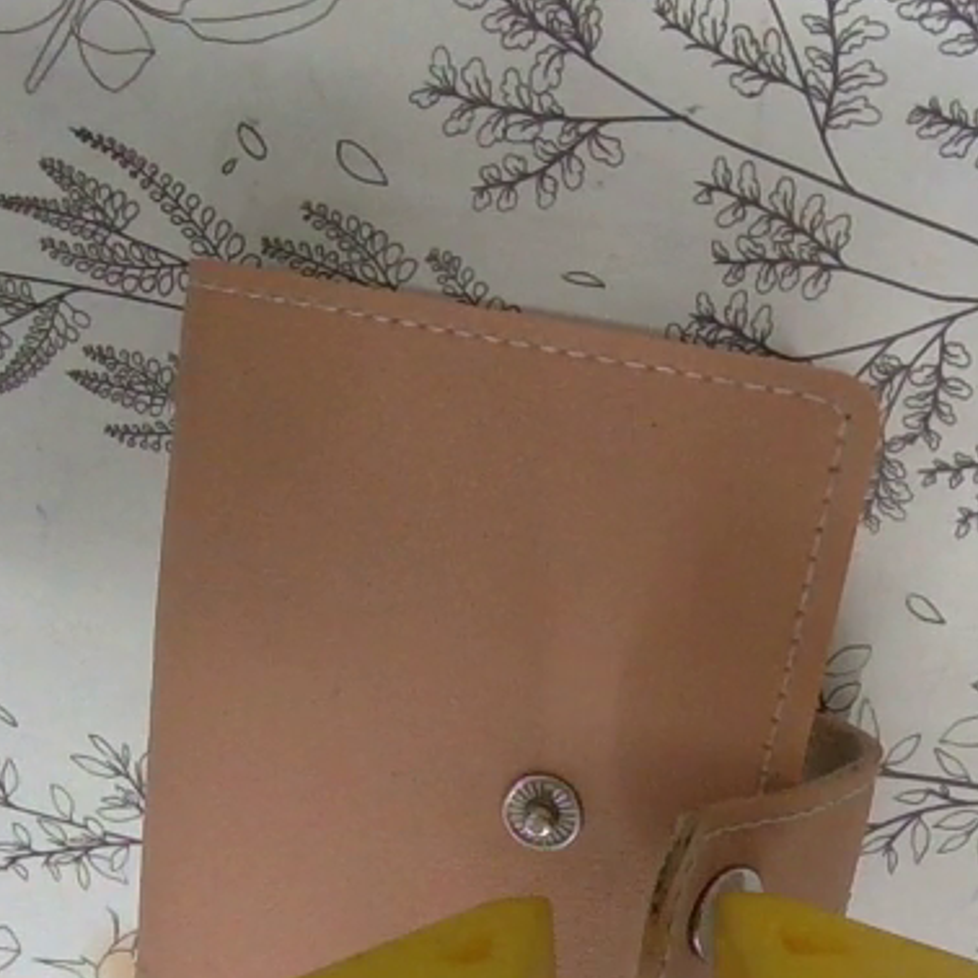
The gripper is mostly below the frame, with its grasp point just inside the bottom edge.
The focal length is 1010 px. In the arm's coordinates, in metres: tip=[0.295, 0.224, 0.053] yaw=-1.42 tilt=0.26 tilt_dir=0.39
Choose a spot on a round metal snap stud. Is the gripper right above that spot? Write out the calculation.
Round metal snap stud: at (544, 805)
Where the gripper would land: (640, 898)
Error right in the picture ≈ -0.010 m
Error up in the picture ≈ 0.006 m
Picture right, in the arm's axes = (cos(yaw), sin(yaw)) = (cos(-1.42), sin(-1.42)) = (0.150, -0.989)
Picture up, in the arm's axes = (-sin(yaw), cos(yaw)) = (0.989, 0.150)
Move = error right × picture right + error up × picture up = -0.010 × (0.150, -0.989) + 0.006 × (0.989, 0.150) = (0.004, 0.011) m
Target = tip + move = (0.295, 0.224) + (0.004, 0.011) = (0.299, 0.235) m
Length of the move = √(0.004² + 0.011²) = 0.012 m
Lined up (within 0.02 m)? 0.012 < 0.02, so yes
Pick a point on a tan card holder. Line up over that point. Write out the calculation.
Tan card holder: at (479, 549)
Where the gripper would land: (640, 898)
Error right in the picture ≈ -0.016 m
Error up in the picture ≈ 0.034 m
Picture right, in the arm's axes = (cos(yaw), sin(yaw)) = (cos(-1.42), sin(-1.42)) = (0.150, -0.989)
Picture up, in the arm's axes = (-sin(yaw), cos(yaw)) = (0.989, 0.150)
Move = error right × picture right + error up × picture up = -0.016 × (0.150, -0.989) + 0.034 × (0.989, 0.150) = (0.031, 0.021) m
Target = tip + move = (0.295, 0.224) + (0.031, 0.021) = (0.326, 0.245) m
Length of the move = √(0.031² + 0.021²) = 0.037 m
Lined up before moving (within 0.02 m)? 0.037 ≥ 0.02, so no
